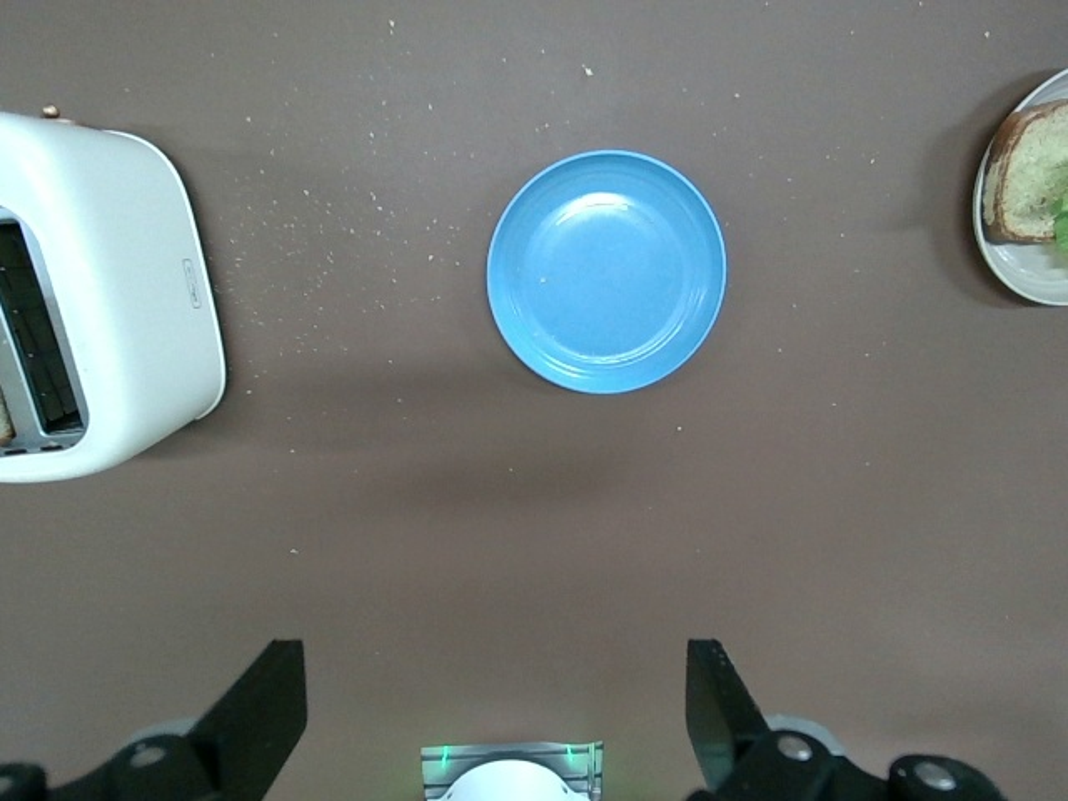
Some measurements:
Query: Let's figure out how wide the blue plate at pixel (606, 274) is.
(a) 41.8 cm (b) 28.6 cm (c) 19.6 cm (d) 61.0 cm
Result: c
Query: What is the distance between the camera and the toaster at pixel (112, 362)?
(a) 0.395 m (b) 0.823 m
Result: a
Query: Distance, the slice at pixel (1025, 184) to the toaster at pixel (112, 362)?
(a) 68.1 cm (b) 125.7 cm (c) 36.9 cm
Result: a
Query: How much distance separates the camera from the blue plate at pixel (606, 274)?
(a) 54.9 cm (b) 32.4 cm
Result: a
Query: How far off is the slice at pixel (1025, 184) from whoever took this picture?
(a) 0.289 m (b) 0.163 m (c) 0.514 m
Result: c
